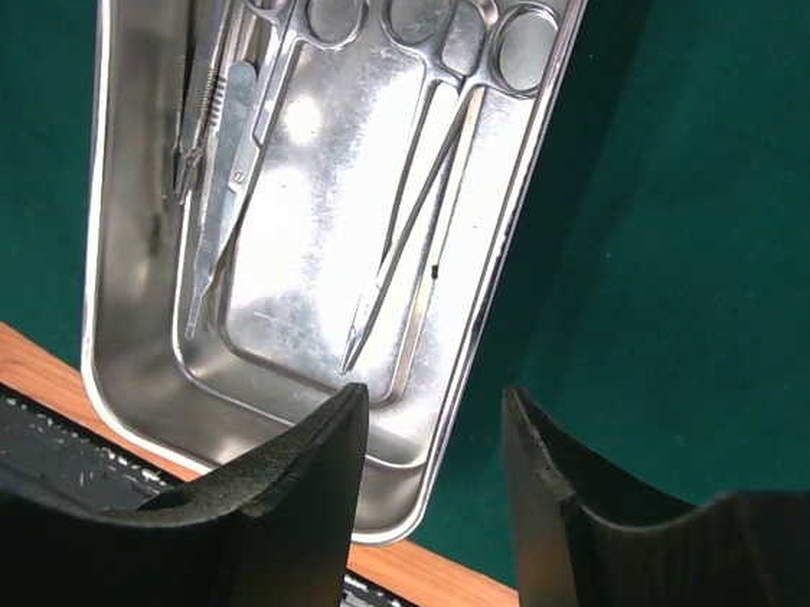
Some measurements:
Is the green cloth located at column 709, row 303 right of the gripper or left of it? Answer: right
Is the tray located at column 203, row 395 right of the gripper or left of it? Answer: left
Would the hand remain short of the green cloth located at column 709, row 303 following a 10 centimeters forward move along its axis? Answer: nope
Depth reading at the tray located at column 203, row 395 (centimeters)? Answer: 27
